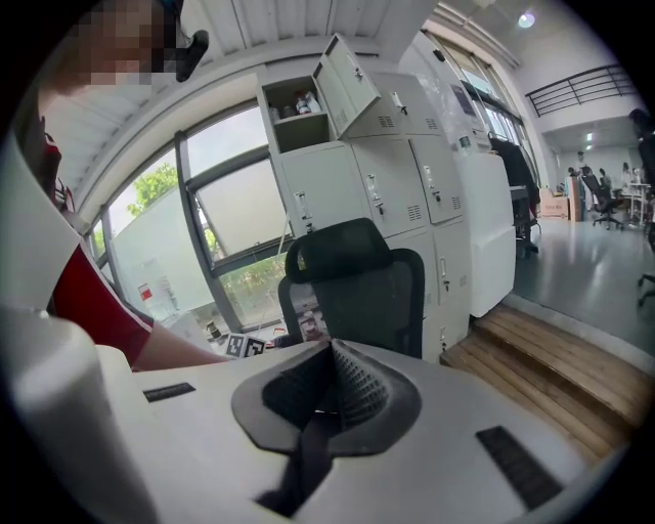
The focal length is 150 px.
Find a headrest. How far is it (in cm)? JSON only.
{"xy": [349, 248], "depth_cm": 48.6}
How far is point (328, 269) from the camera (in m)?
0.524
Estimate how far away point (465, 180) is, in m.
0.632
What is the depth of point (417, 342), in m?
0.408
